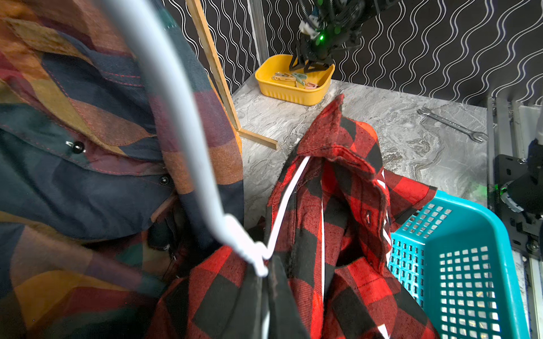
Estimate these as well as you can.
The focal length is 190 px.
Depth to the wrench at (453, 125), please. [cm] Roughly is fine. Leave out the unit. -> 48
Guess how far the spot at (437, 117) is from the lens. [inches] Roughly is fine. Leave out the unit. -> 20
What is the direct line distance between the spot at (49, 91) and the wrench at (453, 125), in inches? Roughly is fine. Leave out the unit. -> 29
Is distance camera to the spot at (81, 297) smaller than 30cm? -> yes
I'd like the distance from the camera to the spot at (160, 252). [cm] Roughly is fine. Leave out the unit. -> 33
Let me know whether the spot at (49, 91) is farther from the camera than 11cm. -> yes
